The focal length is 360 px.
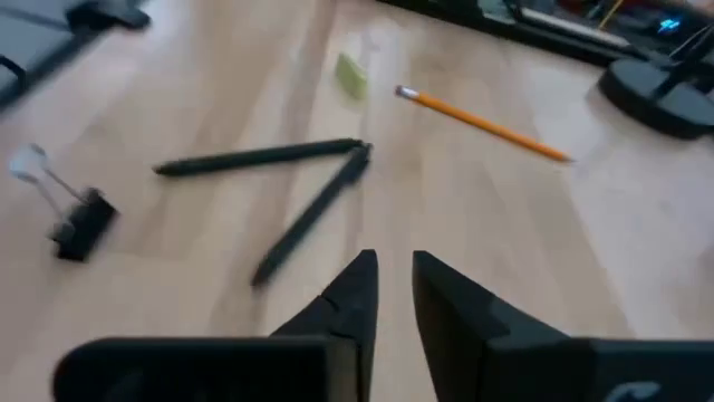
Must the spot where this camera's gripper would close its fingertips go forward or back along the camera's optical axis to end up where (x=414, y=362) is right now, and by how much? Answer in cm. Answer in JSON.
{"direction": "forward", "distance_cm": 7.7}

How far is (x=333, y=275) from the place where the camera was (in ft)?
0.680

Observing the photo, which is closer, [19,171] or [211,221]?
[19,171]

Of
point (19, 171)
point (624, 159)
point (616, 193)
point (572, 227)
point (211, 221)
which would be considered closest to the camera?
point (19, 171)

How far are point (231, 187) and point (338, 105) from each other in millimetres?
133

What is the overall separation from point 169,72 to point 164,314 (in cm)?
20.9

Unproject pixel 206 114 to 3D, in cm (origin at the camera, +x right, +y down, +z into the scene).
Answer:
(-11.4, -6.6, 27.0)

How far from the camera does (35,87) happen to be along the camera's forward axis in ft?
0.803

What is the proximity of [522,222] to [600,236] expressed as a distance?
7.3 cm

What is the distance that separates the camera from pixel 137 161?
22.6cm

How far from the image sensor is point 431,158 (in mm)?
303

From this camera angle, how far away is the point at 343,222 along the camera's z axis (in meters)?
0.234

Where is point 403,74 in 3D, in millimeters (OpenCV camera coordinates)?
(48, -138, 388)

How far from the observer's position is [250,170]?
0.801 ft

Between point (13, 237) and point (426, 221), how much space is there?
23.1cm

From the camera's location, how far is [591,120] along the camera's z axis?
1.416ft

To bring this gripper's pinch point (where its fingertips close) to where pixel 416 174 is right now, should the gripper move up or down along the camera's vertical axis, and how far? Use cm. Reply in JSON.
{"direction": "up", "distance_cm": 4.1}

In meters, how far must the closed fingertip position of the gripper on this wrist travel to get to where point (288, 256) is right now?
0.112

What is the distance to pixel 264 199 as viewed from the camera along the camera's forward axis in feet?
0.758

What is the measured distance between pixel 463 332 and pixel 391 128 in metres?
0.265

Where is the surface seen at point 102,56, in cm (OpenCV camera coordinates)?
(-20.4, -11.7, 28.4)

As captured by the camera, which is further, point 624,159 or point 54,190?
point 624,159

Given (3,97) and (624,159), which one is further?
(624,159)

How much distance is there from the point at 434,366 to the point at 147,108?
265 millimetres

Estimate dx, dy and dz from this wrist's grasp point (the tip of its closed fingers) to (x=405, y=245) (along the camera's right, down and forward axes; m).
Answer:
(0.020, 0.009, 0.126)

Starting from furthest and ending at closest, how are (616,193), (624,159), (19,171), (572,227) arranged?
(624,159)
(616,193)
(572,227)
(19,171)

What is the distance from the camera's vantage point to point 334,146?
0.271m
